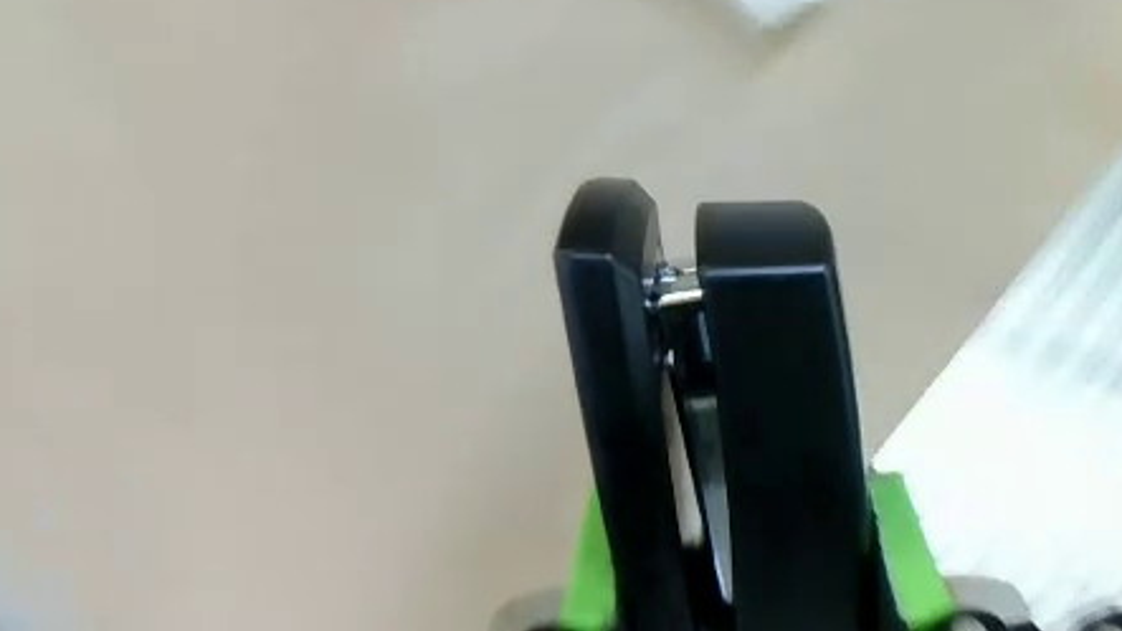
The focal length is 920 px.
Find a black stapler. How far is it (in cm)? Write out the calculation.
Position in the image: (758, 399)
Edges: (604, 516), (864, 476)
Span in the image = √((864 − 604)² + (516 − 476)²) = 263 px
True span ≈ 3.7 cm
Distance = focal length × true span / span in the image = 920 × 3.7 / 263 = 12.9 cm
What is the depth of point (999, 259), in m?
0.459
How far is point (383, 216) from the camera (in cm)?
41.5
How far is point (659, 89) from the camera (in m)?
0.439
